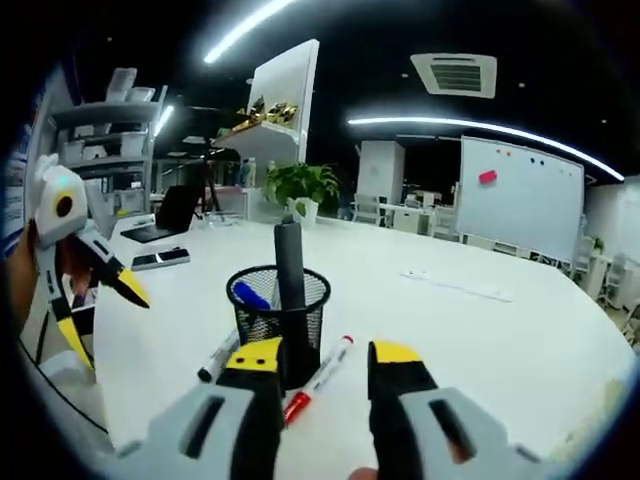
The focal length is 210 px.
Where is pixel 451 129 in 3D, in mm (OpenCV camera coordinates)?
(2713, -2468, 3633)

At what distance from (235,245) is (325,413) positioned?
0.567 meters

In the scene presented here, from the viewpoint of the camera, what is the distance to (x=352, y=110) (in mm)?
3515

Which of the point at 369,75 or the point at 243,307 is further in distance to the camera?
the point at 369,75

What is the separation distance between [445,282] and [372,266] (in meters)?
0.187

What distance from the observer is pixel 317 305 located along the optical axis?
14.6cm

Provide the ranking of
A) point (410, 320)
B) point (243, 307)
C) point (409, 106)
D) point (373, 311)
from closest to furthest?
point (243, 307), point (410, 320), point (373, 311), point (409, 106)

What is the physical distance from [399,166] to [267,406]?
575.1 centimetres

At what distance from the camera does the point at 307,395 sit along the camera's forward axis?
0.144 metres

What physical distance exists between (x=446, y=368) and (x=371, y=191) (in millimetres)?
5389

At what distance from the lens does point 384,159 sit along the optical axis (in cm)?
498.6

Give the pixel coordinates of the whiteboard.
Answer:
(521, 196)

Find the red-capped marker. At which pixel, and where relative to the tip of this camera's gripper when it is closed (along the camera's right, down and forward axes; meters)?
(318,380), offset (-0.021, 0.074, 0.036)

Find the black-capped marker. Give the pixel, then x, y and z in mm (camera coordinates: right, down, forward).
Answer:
(218, 355), at (-113, 118, 171)

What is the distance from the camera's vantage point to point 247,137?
1.159m

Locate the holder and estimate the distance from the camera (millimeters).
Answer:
(279, 315), 133 millimeters

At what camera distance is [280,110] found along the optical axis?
1.047m

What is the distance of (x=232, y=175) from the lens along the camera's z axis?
1.492 metres

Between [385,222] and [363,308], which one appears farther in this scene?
[385,222]

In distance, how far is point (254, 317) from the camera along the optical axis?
0.137 metres

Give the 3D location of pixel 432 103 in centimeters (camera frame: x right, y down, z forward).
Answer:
(167.6, -222.7, 259.0)
